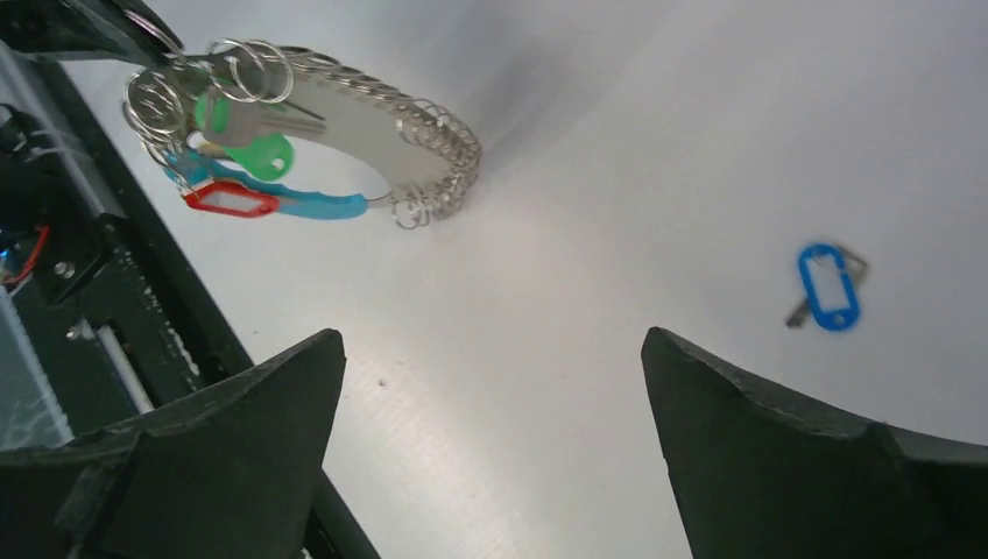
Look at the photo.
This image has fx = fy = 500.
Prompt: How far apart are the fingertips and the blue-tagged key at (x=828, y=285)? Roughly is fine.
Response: approx 22 cm

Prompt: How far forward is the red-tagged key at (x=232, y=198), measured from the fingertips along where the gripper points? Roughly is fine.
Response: I'd say 10 cm.

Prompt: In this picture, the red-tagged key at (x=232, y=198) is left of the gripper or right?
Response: From what I can see, left.

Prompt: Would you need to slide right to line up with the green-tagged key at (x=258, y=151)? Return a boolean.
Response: False

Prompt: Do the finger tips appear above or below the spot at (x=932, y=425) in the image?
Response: In the image, the finger tips are above the spot at (x=932, y=425).

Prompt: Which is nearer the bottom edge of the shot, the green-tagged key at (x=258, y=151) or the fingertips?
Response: The fingertips are closer to the bottom edge than the green-tagged key at (x=258, y=151).

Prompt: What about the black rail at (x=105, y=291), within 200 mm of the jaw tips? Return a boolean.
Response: False

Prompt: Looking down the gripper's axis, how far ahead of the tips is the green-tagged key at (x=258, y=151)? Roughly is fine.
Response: 10 cm or so.

